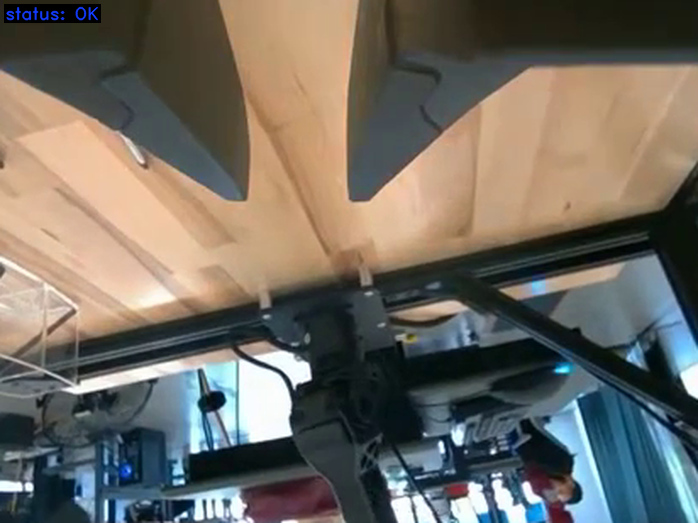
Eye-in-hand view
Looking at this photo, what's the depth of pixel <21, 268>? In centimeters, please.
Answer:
About 43.7cm
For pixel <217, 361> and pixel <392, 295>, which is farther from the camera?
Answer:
Pixel <217, 361>
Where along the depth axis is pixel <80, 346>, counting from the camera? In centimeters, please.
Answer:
About 59.7cm
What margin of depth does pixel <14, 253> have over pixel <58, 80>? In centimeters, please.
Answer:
About 35.4cm
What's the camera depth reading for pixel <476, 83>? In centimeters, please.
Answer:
About 6.2cm
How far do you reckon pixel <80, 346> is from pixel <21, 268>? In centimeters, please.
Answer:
About 18.5cm
